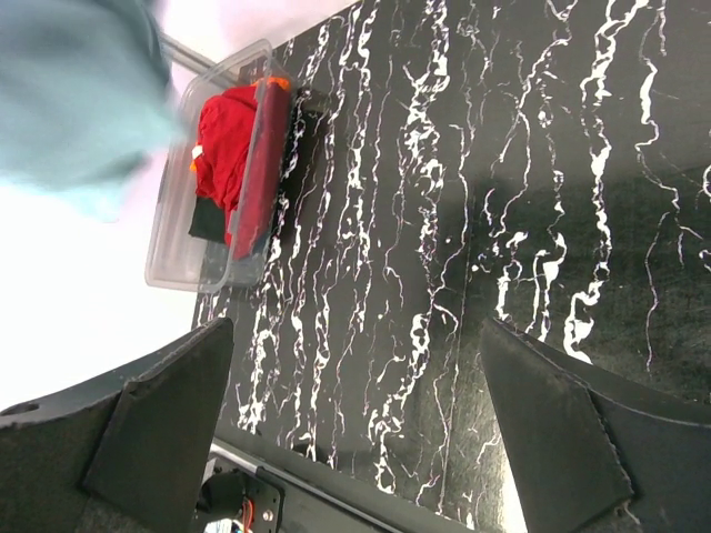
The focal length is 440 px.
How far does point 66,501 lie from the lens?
0.067 m

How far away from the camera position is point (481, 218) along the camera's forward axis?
18.55 inches

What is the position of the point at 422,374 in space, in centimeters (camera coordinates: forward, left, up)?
(48.2, -6.9, -11.5)

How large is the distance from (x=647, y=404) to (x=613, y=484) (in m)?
0.015

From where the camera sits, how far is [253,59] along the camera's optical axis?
0.853m

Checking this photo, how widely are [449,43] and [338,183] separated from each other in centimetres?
23.5

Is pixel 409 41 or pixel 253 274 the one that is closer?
pixel 409 41

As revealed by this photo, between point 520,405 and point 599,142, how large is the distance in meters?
0.376

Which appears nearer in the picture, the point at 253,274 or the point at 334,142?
the point at 334,142

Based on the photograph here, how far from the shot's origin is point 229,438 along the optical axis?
2.298 ft

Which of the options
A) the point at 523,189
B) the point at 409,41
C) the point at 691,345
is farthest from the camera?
the point at 409,41

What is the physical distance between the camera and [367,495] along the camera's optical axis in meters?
0.502

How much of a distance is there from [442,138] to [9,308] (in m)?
0.712

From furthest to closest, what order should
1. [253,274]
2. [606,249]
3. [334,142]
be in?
[253,274] > [334,142] > [606,249]

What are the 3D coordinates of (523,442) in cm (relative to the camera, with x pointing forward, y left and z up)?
(11.3, -4.3, -4.5)

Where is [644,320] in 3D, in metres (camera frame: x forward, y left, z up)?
(0.352, -0.233, -0.040)

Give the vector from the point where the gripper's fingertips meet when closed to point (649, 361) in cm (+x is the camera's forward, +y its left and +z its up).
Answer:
(19.5, -23.3, -5.3)

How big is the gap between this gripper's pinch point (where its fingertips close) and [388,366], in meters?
0.381

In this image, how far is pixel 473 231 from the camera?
1.556ft

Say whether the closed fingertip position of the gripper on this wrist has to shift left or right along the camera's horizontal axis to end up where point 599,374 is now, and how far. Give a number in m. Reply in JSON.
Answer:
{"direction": "right", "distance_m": 0.055}

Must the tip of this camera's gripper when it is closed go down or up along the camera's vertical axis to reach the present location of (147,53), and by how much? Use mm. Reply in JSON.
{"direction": "up", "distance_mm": 168}

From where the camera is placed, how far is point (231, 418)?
2.316 ft

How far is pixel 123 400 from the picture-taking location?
0.268 feet

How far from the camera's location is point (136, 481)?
86 millimetres

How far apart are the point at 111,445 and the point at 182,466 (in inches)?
1.40

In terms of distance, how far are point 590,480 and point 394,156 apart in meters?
0.532

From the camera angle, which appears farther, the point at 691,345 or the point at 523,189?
the point at 523,189
